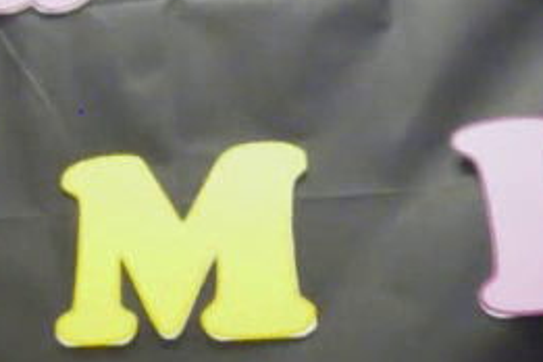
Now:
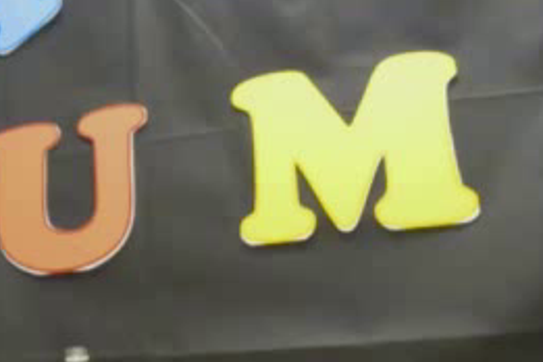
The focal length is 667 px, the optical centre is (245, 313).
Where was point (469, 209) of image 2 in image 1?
[304, 322]
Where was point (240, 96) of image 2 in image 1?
[71, 179]
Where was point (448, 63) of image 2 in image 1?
[298, 157]
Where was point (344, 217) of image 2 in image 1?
[168, 323]
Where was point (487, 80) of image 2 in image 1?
[339, 177]
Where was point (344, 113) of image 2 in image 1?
[179, 206]
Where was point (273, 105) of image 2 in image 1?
[104, 191]
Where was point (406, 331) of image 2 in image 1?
out of view
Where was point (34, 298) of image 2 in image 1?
out of view
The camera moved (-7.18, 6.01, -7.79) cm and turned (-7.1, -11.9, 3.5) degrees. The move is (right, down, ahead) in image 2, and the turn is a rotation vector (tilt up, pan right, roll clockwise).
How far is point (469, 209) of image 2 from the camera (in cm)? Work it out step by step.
Match in image 1: (304, 322)
Lens distortion: too large to triangulate
Depth by eye ~ 89.2 cm
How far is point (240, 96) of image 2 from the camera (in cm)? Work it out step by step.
Match in image 1: (71, 179)
Lens distortion: too large to triangulate
Depth by eye ~ 101.8 cm
